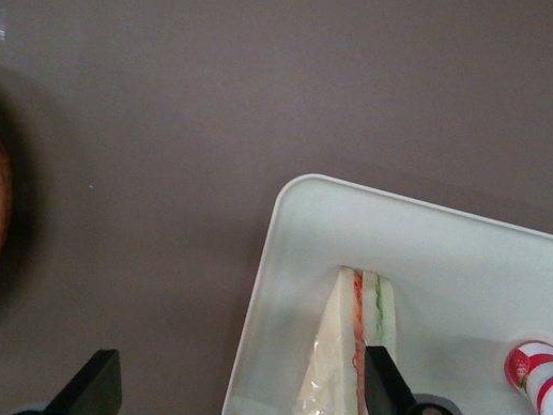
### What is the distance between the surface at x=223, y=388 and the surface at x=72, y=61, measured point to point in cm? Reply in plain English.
Roughly 33.4 cm.

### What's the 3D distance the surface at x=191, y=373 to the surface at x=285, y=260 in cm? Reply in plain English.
approx 14.2 cm

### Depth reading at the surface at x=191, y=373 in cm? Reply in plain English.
Depth: 39.3 cm.

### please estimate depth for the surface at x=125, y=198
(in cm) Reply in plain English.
Its depth is about 38.1 cm.

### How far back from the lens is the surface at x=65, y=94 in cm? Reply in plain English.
37.5 cm.

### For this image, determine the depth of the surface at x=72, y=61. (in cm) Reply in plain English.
About 37.2 cm.

